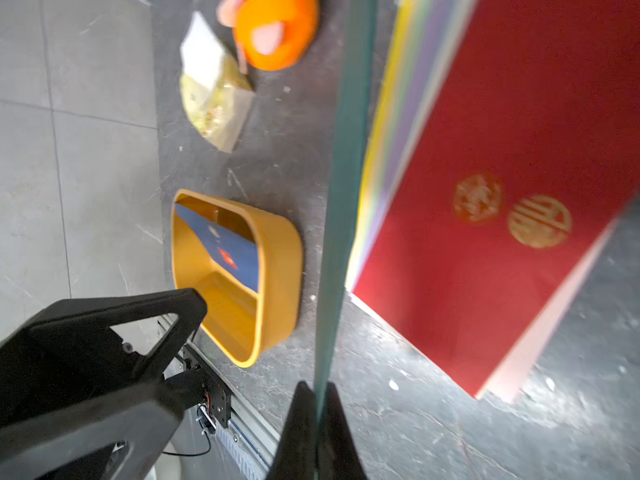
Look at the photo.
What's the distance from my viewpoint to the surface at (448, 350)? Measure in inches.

Roughly 8.0 in from the viewpoint.

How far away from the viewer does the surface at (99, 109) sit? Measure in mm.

Estimated at 604 mm.

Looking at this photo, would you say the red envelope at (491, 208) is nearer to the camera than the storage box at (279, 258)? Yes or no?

Yes.

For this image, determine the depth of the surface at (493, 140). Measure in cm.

The surface at (493, 140) sits about 17.4 cm away.

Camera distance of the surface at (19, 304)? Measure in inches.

It's roughly 22.3 in from the lens.

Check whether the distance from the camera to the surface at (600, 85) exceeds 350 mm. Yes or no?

No.

